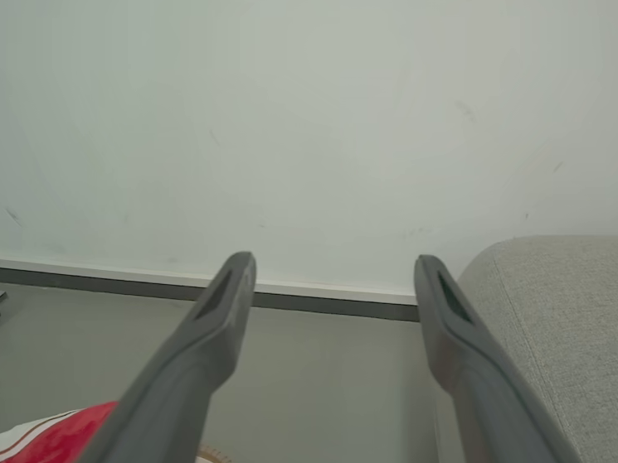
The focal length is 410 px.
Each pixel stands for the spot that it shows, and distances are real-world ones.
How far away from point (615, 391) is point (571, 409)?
32mm

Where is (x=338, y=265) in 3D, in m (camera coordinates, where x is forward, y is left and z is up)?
(0.799, -0.057, -0.067)

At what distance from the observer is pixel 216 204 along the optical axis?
787mm

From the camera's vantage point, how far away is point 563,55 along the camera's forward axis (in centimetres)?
56.0

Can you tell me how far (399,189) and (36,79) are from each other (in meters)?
0.67

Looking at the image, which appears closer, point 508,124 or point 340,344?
point 508,124

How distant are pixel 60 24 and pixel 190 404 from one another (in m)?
0.81

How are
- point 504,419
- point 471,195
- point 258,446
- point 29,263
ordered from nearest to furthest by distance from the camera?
point 504,419 < point 258,446 < point 471,195 < point 29,263

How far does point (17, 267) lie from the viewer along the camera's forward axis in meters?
0.93

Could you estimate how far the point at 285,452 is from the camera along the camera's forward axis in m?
0.58

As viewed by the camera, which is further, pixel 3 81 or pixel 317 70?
pixel 3 81

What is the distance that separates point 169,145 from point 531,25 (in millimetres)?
615

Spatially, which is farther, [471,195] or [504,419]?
[471,195]

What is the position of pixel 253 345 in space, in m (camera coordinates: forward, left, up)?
(0.779, 0.106, -0.219)

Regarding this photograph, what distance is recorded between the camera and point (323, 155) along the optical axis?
0.70 meters

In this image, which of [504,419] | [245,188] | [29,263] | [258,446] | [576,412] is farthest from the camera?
[29,263]

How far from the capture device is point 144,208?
821mm

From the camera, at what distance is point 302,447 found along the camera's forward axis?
58.7cm

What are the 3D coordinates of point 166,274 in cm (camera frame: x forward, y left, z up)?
(88.5, 30.3, -9.2)

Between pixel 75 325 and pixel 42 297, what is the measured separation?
5.83 inches

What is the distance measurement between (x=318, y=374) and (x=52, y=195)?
639mm

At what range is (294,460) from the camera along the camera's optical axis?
0.57 metres

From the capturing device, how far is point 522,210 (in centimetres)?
67.6
